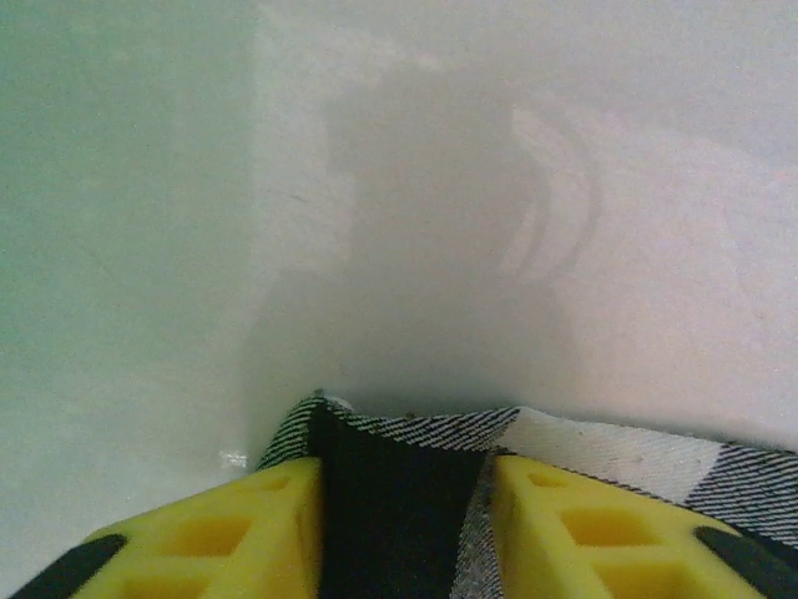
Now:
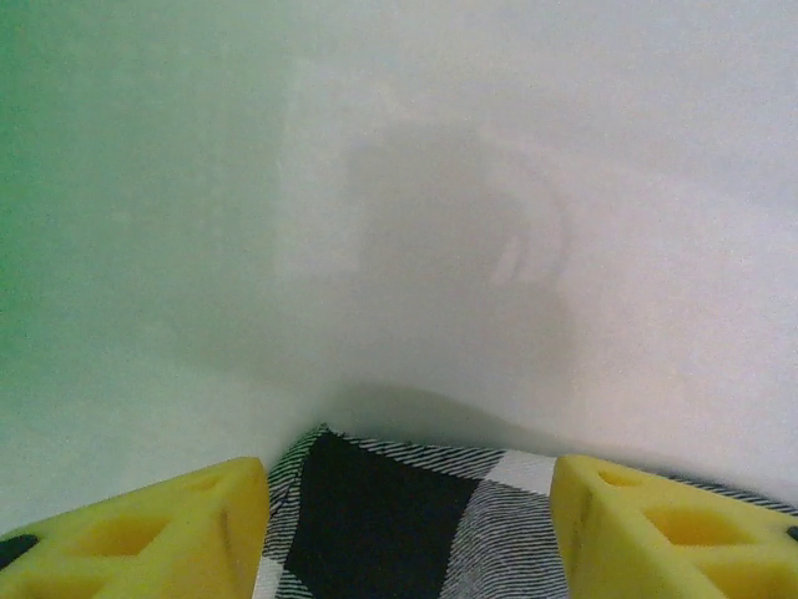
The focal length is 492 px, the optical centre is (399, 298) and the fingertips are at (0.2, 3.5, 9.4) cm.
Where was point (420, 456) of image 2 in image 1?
[427, 431]
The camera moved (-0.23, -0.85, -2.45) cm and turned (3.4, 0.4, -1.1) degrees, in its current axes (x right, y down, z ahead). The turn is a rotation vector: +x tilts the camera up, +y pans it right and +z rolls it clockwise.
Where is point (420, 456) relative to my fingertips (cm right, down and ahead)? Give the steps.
Match in image 1: (427, 431)
Lens distortion: small
With the camera's turn undone = (427, 431) rotated by (-3.4, -0.4, 1.1) degrees = (421, 463)
Parallax in y = 463 - 456 = 7 px, too small to triangulate
Depth ≈ 11.5 cm
Right of the camera = (x - centre x) * depth / focal length = (420 - 399) * 11.5 / 492 = 0.5 cm
Down from the camera = (y - centre y) * depth / focal length = (456 - 298) * 11.5 / 492 = 3.7 cm
From the fingertips = (right, down, depth) - fingertips = (0.5, 3.7, 11.5) - (0.2, 3.5, 9.4) = (0.3, 0.2, 2.1) cm
Between the fingers? no
